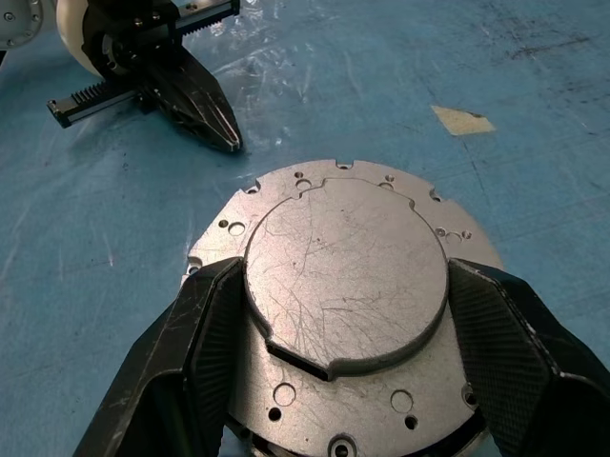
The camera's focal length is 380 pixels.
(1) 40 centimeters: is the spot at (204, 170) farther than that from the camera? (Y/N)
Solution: N
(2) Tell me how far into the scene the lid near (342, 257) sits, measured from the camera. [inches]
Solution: 3.8
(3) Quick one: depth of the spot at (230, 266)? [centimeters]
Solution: 9.2
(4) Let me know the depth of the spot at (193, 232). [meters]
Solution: 0.172
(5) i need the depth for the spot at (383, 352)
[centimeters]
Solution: 8.3
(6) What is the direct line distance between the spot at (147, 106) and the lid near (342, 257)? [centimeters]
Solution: 18.2
